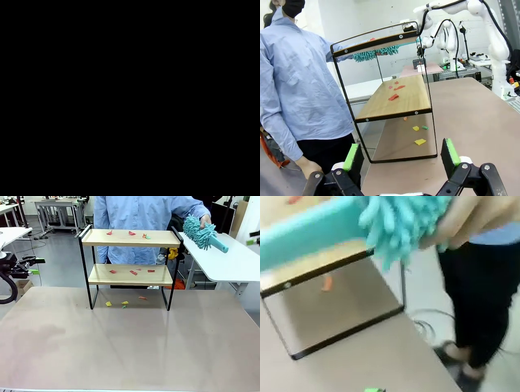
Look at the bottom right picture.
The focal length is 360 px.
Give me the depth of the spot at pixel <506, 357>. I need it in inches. The camera is 60.5 in from the spot at pixel <506, 357>.
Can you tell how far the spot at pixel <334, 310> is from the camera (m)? That's 0.624 m.
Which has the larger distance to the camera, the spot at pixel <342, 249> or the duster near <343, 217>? The spot at pixel <342, 249> is deeper.
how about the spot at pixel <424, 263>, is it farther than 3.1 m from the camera Nope
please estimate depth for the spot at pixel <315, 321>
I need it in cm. 60.9 cm, roughly.
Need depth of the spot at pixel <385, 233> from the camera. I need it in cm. I'd say 23.9 cm.
